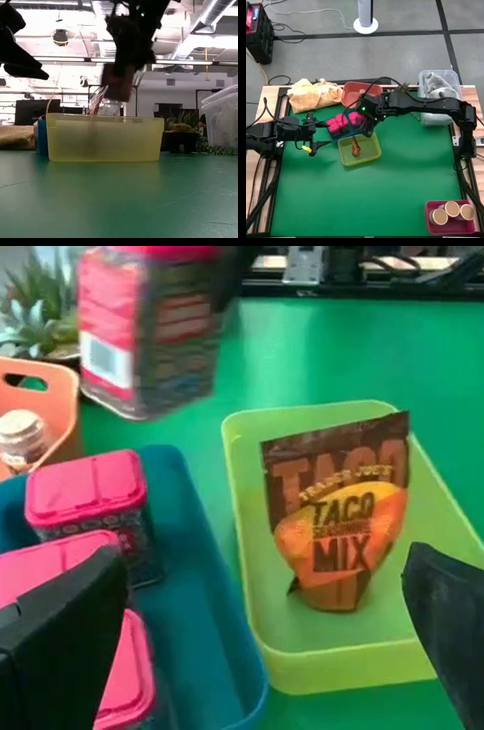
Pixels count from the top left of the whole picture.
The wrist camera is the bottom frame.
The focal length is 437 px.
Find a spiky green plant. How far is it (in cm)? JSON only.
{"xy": [39, 301], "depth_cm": 39.5}
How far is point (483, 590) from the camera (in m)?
0.078
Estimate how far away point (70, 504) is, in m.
0.230
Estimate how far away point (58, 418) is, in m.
0.372
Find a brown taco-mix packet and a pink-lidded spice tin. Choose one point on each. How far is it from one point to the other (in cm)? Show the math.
Brown taco-mix packet: pixel (335, 517), depth ≈ 22.7 cm
Pink-lidded spice tin: pixel (147, 327), depth ≈ 18.9 cm
Offset across the image ≈ 12.5 cm
Depth offset = 22.7 − 18.9 = 3.8 cm
Straight-line distance = √(offset across the image² + depth offset²) = √(12.5² + 3.8²) = 13.1 cm
